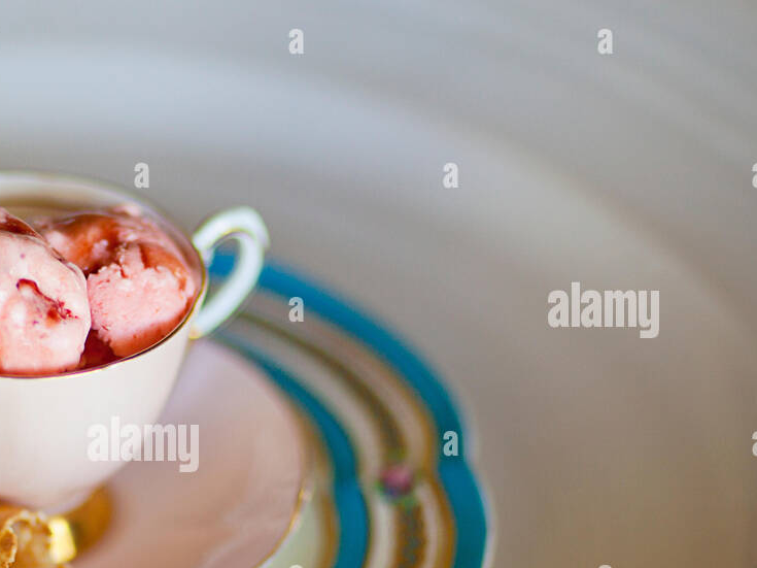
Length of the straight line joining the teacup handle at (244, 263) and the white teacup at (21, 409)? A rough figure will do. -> 3 inches
